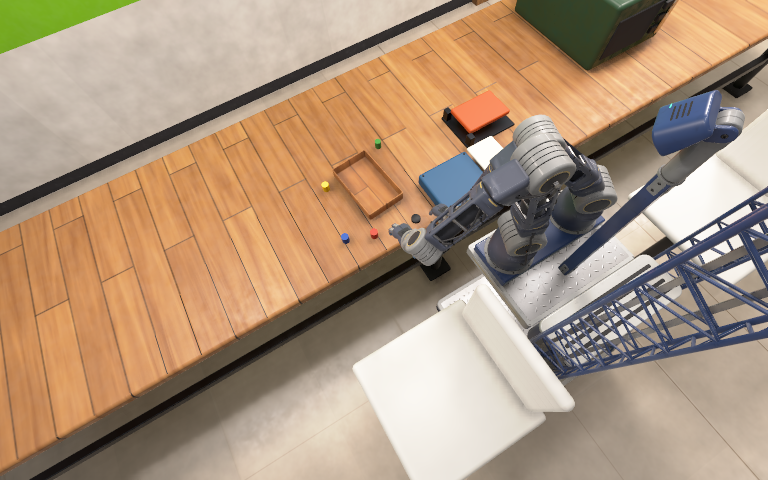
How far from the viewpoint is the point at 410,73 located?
1.726 meters

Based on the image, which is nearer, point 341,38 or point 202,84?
point 202,84

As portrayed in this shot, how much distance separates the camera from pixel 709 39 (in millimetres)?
1714

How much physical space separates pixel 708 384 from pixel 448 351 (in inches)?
59.91

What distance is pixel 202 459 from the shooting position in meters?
1.776

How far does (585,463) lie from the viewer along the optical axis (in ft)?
5.535

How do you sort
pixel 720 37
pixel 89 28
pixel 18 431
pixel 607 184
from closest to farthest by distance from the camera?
pixel 607 184 < pixel 18 431 < pixel 720 37 < pixel 89 28

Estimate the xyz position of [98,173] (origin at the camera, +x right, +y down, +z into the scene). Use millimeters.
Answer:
(-1940, -452, 2526)

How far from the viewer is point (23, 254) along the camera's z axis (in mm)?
1436

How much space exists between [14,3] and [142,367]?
1.778 m

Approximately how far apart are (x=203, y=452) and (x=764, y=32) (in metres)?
3.286

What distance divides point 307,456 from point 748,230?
187.0 cm

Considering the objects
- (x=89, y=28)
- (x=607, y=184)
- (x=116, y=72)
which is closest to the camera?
(x=607, y=184)

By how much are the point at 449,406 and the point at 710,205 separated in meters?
1.203

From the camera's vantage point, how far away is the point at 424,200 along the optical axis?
144.0 centimetres

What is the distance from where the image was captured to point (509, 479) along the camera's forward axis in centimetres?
167.7

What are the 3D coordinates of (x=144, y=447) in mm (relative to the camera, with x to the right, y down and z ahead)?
(-1167, 1011, 1811)

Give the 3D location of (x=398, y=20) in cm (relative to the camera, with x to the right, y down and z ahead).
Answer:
(11.0, -166.8, 282.4)

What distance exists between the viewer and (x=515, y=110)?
160.1 cm

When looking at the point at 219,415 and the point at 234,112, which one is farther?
the point at 234,112

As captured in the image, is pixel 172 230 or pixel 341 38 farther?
pixel 341 38

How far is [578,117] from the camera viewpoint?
156.7 cm

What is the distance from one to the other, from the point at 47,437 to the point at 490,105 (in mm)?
1924
